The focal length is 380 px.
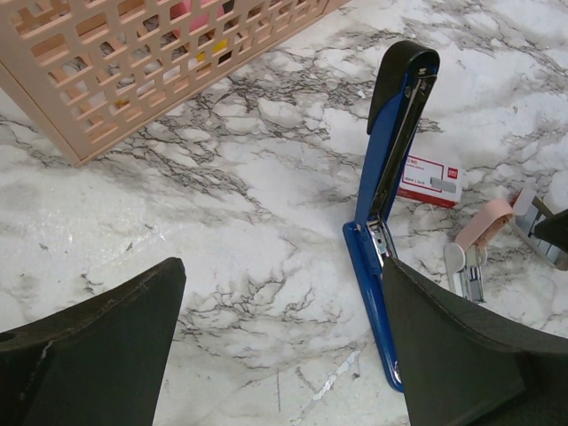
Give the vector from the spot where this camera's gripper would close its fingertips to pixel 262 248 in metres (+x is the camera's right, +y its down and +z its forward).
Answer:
(-0.017, 0.008, 0.162)

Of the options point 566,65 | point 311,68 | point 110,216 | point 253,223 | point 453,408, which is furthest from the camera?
point 566,65

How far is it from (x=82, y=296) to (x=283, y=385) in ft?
0.529

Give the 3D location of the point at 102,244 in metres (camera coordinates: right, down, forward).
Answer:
(-0.131, 0.023, 0.282)

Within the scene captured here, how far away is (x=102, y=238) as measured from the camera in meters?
0.283

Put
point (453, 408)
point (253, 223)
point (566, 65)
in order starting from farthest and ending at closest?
1. point (566, 65)
2. point (253, 223)
3. point (453, 408)

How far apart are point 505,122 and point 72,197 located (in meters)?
0.415

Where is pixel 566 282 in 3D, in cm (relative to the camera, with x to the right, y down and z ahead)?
(29.7, 7.3, 38.6)

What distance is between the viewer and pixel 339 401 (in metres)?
0.306

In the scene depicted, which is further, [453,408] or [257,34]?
[257,34]

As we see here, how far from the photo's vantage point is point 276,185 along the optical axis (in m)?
0.323

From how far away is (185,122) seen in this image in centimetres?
31.2

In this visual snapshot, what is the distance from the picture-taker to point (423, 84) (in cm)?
22.0

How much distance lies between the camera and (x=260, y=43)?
32.2cm

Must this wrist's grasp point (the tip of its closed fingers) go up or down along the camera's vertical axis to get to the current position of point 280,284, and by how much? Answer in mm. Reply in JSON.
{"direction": "down", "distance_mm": 37}

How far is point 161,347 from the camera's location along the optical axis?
0.125 m

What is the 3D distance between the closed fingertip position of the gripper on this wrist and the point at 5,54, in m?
0.137

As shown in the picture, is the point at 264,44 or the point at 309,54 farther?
the point at 309,54

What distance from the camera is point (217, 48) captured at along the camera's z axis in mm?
285

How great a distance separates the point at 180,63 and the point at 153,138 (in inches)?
2.63

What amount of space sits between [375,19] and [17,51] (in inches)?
12.65

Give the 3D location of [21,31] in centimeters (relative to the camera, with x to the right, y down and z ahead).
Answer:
(-10.7, -7.4, 16.1)

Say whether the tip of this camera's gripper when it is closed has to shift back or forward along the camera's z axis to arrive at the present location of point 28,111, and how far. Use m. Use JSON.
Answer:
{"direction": "forward", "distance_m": 0.044}

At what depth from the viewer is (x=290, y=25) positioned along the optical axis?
330 mm

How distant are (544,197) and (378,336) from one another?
9.68 inches

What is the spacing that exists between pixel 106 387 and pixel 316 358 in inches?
9.50

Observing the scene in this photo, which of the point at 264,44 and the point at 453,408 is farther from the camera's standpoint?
the point at 264,44
